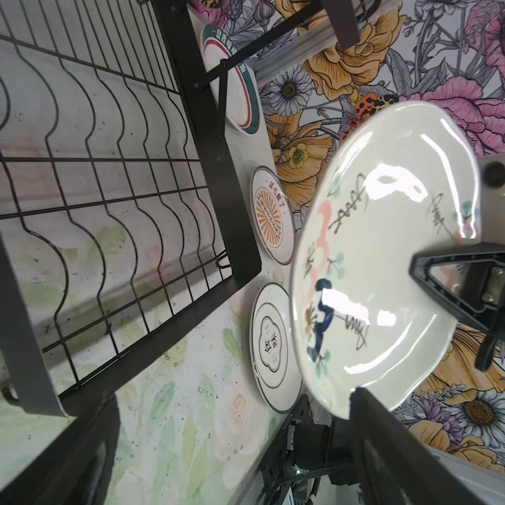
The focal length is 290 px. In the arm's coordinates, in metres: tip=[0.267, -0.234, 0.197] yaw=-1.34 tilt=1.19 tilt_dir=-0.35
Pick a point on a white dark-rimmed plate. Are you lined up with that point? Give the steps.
White dark-rimmed plate: pixel (276, 369)
Spot straight below the gripper: (58, 400)
Gap right in the image ≈ 0.398 m
Gap up in the image ≈ 0.027 m
Image right, in the arm's axes = (cos(yaw), sin(yaw)) = (cos(-1.34), sin(-1.34)) = (0.229, -0.973)
Image up, in the arm's axes = (-sin(yaw), cos(yaw)) = (0.973, 0.229)
Move = gap right × image right + gap up × image up = 0.398 × (0.229, -0.973) + 0.027 × (0.973, 0.229) = (0.117, -0.381) m
New position = tip + move = (0.267, -0.234) + (0.117, -0.381) = (0.384, -0.615) m
Distance to move = √(0.117² + (-0.381)²) = 0.399 m
Lined up (within 0.02 m)? 0.399 ≥ 0.02, so no
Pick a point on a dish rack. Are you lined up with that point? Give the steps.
Dish rack: pixel (75, 140)
Spot straight below the gripper: (58, 400)
Gap right in the image ≈ -0.006 m (measured in the arm's xy plane; from this camera angle, the point appears right of the landing spot)
Gap up in the image ≈ 0.200 m
Image right, in the arm's axes = (cos(yaw), sin(yaw)) = (cos(-1.34), sin(-1.34)) = (0.229, -0.973)
Image up, in the arm's axes = (-sin(yaw), cos(yaw)) = (0.973, 0.229)
Move = gap right × image right + gap up × image up = -0.006 × (0.229, -0.973) + 0.200 × (0.973, 0.229) = (0.193, 0.052) m
New position = tip + move = (0.267, -0.234) + (0.193, 0.052) = (0.460, -0.182) m
Distance to move = √(0.193² + 0.052²) = 0.200 m
Lined up (within 0.02 m)? 0.200 ≥ 0.02, so no
